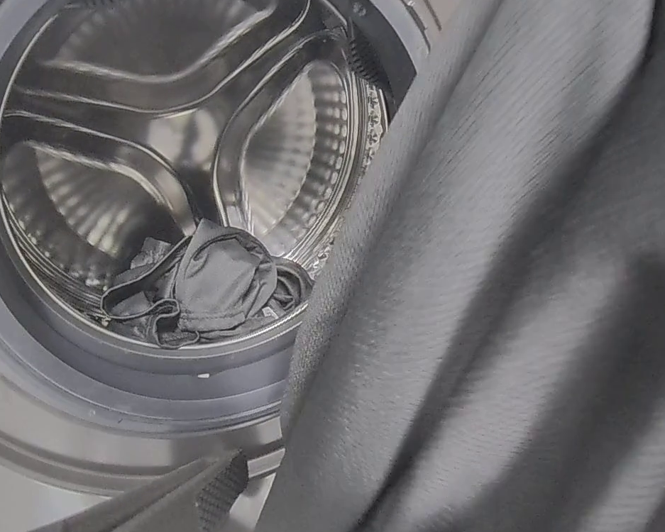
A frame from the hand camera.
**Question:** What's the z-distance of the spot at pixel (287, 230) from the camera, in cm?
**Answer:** Around 55.2 cm.

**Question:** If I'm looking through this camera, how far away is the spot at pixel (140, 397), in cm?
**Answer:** Estimated at 23.6 cm.

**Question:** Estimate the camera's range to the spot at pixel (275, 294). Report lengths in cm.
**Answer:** It's roughly 43.0 cm from the lens.

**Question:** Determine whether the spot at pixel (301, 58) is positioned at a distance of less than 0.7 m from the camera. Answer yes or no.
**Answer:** yes

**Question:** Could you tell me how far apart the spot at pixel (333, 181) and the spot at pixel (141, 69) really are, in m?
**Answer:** Around 0.301 m, point to point.

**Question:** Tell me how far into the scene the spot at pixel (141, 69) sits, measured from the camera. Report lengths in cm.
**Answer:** Looks like 38.4 cm.

